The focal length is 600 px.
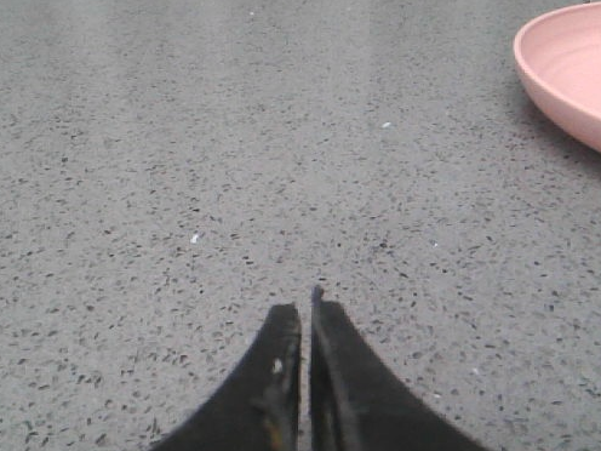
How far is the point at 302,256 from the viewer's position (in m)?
0.213

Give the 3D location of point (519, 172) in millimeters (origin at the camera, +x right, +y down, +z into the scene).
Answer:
(93, -22, 253)

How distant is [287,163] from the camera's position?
0.266 metres

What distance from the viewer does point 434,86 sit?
329 millimetres

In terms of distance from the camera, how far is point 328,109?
0.310m

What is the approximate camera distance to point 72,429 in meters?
0.160

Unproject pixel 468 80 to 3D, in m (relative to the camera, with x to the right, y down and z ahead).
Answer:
(0.094, -0.081, 0.333)

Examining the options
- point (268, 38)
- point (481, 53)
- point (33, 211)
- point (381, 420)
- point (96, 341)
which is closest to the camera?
point (381, 420)

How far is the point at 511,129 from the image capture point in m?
0.285

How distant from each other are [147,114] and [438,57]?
0.587 feet

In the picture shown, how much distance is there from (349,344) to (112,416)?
0.312ft

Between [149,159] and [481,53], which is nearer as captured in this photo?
[149,159]

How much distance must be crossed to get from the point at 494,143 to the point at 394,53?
0.406ft

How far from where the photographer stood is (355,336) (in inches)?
3.87

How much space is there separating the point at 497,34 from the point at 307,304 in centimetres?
28.1

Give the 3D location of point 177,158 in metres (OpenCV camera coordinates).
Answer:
(-0.056, -0.031, 0.273)

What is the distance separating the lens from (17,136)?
29.4 centimetres

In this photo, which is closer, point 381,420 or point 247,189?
point 381,420

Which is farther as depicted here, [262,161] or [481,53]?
[481,53]

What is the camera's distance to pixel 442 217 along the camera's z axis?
0.229m

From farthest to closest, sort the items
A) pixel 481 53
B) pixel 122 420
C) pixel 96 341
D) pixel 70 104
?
pixel 481 53 → pixel 70 104 → pixel 96 341 → pixel 122 420

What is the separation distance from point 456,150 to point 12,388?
197 mm
